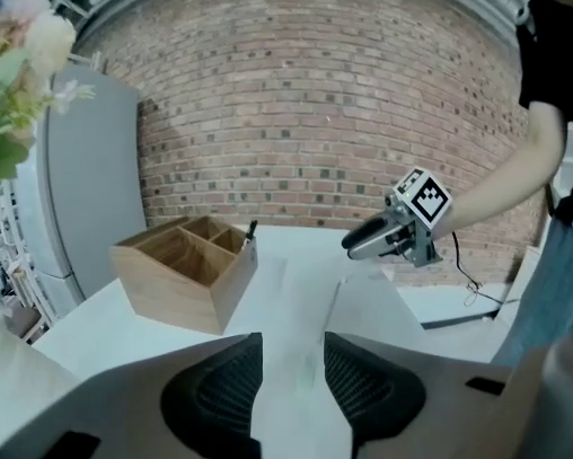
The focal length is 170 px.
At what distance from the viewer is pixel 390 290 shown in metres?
0.289

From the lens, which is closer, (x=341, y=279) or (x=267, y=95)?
(x=341, y=279)

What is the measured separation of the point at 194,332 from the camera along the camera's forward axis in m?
0.191

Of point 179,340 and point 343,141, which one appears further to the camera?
point 343,141

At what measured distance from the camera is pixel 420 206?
0.219 meters

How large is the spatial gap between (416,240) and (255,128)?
791 millimetres

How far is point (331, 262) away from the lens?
410mm

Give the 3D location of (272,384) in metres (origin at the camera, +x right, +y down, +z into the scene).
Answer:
(-0.016, 0.157, 0.134)

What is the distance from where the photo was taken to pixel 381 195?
788mm

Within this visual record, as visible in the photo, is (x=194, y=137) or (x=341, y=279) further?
(x=194, y=137)

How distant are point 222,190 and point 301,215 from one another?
1.371 feet

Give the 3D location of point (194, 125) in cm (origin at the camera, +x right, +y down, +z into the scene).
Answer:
(-45.8, -53.1, 75.0)

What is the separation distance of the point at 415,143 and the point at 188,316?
1.079m

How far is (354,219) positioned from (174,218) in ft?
3.253

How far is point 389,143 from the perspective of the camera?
2.351 feet

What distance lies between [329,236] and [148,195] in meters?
1.035

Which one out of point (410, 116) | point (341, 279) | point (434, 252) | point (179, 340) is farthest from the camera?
point (410, 116)

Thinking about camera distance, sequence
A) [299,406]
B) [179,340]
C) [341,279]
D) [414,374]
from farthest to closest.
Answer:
[341,279]
[179,340]
[299,406]
[414,374]

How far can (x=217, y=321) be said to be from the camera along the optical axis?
181mm

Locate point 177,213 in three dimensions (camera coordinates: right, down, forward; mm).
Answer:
(-615, -101, 884)

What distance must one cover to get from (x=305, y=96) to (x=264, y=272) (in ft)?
2.596

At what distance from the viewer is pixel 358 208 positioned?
2.674 ft

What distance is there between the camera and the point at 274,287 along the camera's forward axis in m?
0.306
